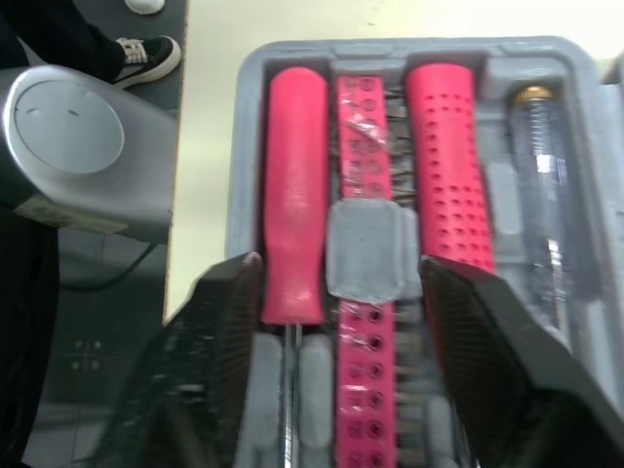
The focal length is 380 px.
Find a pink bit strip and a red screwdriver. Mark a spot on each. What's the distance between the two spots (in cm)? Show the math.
Pink bit strip: at (362, 194), depth ≈ 12.2 cm
Red screwdriver: at (294, 194), depth ≈ 12.2 cm
Offset across the image ≈ 2.1 cm
Depth offset = 12.2 - 12.2 = 0.0 cm
Distance = sqrt(offset across the image^2 + depth offset^2) = sqrt(2.1^2 + 0.0^2) = 2.1 cm
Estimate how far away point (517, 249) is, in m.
0.120
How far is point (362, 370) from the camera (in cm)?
10.8
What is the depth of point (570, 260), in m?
0.115
